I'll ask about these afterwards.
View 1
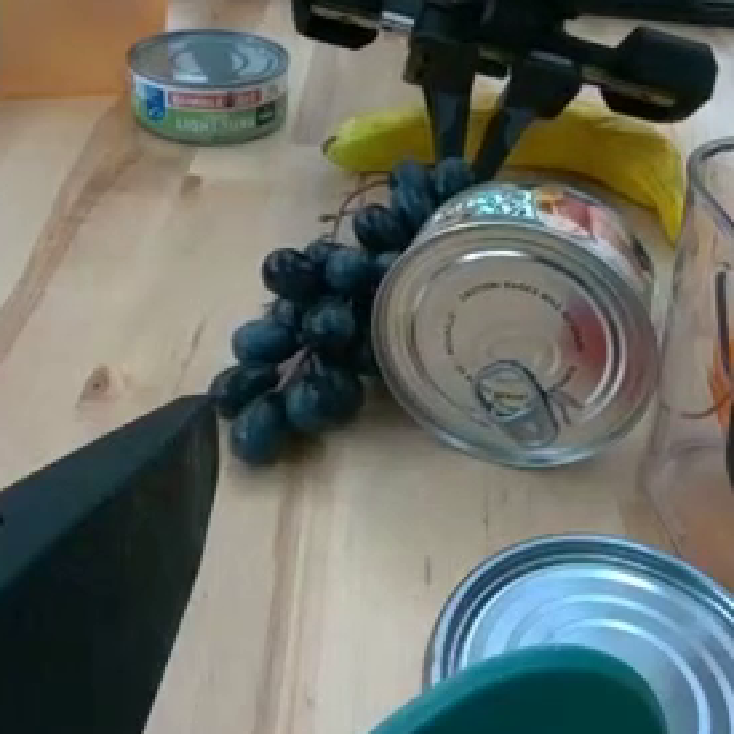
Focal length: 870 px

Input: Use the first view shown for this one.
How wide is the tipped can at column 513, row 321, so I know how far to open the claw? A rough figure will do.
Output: 8 cm
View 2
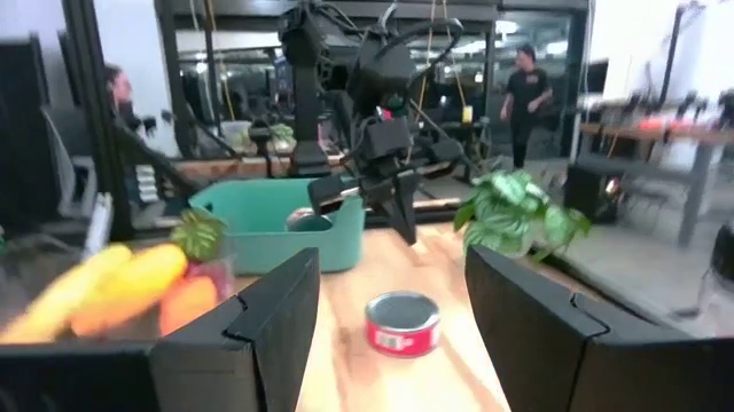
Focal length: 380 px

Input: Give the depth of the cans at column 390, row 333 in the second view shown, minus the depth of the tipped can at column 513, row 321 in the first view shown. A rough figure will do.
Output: 14 cm
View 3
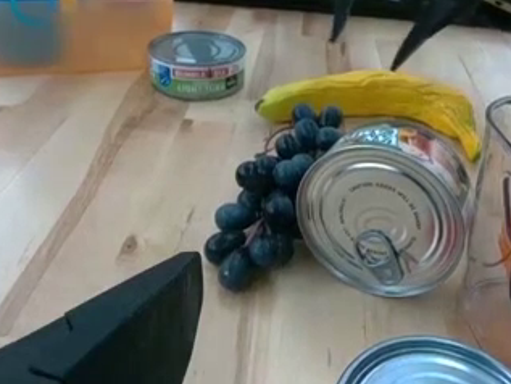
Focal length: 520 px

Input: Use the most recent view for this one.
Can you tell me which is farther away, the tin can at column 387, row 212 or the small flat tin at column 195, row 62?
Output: the small flat tin
